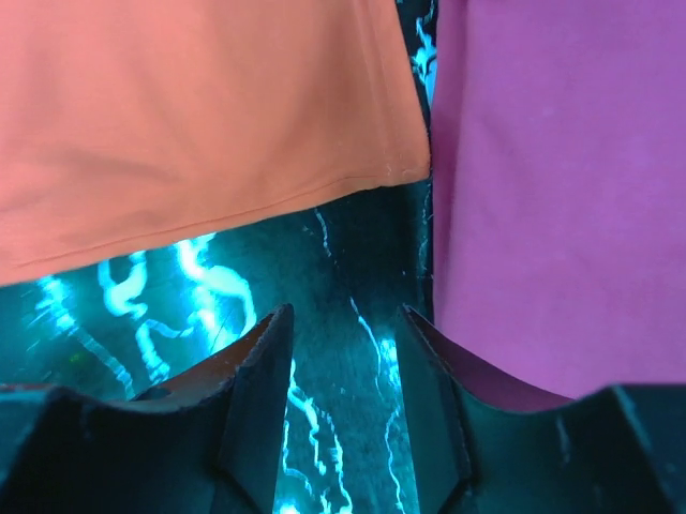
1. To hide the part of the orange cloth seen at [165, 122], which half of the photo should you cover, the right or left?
Left.
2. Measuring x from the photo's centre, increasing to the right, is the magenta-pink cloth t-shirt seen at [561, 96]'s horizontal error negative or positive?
Positive.
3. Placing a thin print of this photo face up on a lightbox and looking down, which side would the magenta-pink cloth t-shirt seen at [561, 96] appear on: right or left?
Right.
